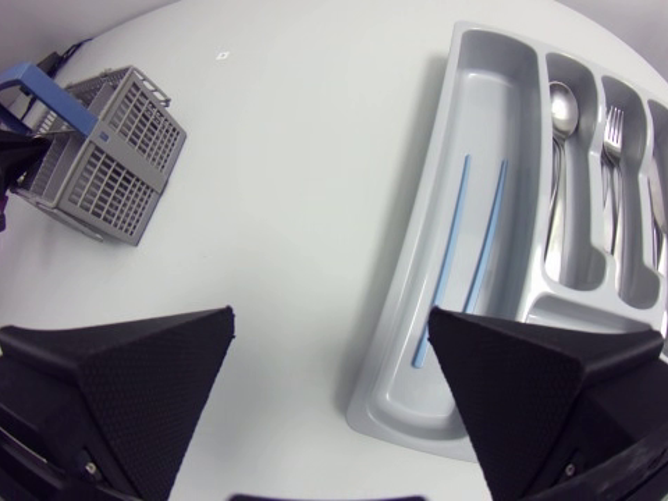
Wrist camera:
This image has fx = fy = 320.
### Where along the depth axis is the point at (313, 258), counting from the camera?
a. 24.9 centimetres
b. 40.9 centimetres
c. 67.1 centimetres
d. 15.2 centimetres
a. 24.9 centimetres

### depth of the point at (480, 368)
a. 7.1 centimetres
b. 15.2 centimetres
a. 7.1 centimetres

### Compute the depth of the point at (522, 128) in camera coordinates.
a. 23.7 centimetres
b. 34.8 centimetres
a. 23.7 centimetres

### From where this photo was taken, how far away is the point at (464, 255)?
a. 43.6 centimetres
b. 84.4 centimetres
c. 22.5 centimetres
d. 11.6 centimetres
c. 22.5 centimetres

